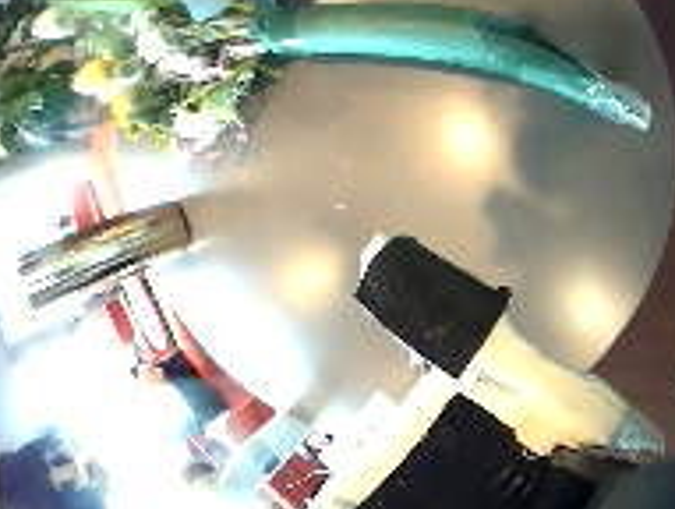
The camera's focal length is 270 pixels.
> What's the depth of the surface at (439, 136) in this frame?
about 0.176 meters
> How far is the surface at (496, 136) from where the picture was taken?
about 0.155 meters
> How much distance separates the camera from the surface at (305, 125)?
about 0.232 meters
> Give me the depth of the surface at (365, 75).
about 0.187 meters
> Give me the range from the camera to the surface at (256, 160).
about 0.281 meters
> Is the surface at (242, 217) or the surface at (482, 86) the nearer one?
the surface at (482, 86)
> How much distance lies between the surface at (482, 86) and the surface at (305, 125), point to point?
about 0.152 meters
> Estimate the real-world distance between the surface at (256, 160) and the surface at (365, 75).
about 0.151 meters
